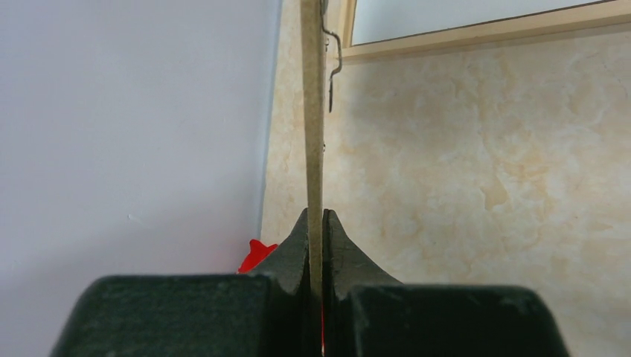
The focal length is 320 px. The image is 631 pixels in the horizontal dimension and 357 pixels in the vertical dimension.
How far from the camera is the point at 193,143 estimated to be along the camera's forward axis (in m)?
0.62

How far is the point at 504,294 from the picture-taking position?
32mm

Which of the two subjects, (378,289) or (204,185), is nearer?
(378,289)

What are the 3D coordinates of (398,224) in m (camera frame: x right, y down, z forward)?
(0.115, 0.069, 0.476)

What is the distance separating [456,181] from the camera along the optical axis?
0.42m

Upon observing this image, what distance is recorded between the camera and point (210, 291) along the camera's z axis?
0.107ft

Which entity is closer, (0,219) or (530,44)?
(530,44)

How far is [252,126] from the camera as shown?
70.3 cm

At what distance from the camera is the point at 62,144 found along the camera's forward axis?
18.81 inches

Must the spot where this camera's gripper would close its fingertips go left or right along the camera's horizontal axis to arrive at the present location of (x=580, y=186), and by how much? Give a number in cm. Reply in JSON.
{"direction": "right", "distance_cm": 27.0}

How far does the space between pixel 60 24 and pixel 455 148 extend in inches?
22.99

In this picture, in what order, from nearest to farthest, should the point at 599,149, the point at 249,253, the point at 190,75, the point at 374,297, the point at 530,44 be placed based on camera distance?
the point at 374,297 → the point at 599,149 → the point at 530,44 → the point at 190,75 → the point at 249,253

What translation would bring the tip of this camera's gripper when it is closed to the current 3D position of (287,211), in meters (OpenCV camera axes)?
(-0.067, 0.048, 0.503)

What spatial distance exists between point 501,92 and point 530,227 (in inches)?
6.36

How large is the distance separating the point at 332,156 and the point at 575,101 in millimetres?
344

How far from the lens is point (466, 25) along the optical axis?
41.5 cm

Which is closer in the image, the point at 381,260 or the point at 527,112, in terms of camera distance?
the point at 527,112

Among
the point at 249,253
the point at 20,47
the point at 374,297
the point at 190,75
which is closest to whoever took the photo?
the point at 374,297

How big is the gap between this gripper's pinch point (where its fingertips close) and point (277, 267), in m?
0.07

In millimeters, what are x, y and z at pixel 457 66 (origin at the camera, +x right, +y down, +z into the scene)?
(180, -148, 422)

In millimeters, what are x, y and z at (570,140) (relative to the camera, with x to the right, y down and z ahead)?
(264, -40, 336)

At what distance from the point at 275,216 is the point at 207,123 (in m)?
0.23

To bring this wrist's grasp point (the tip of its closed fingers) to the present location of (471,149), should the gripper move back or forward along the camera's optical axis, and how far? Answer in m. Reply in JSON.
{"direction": "forward", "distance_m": 0.258}

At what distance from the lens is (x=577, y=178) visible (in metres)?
0.33

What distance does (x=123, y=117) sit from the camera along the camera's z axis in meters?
0.53

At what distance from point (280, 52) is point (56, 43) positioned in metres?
0.38

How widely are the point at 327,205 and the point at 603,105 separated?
0.39m
